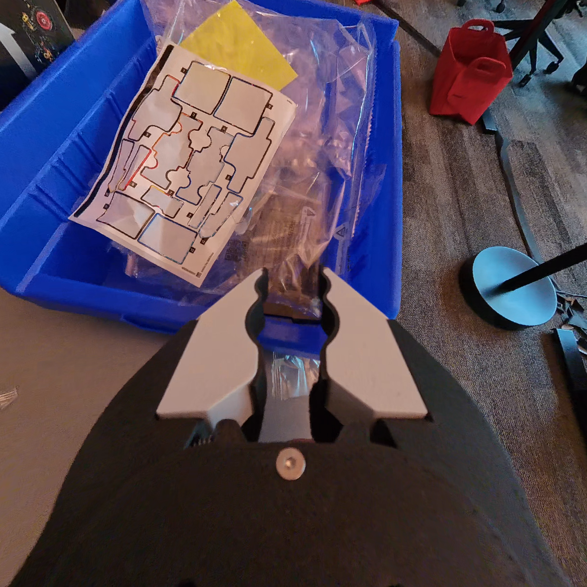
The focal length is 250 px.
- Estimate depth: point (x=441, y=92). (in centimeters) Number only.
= 148.8
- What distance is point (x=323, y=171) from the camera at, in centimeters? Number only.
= 17.0
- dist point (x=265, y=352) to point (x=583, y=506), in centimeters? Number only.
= 136.4
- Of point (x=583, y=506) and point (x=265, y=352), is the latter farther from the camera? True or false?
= false
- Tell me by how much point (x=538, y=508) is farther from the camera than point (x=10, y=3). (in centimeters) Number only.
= 69.1
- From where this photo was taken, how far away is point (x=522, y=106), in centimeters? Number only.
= 171.4
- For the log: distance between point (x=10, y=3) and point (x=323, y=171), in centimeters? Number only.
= 18.3
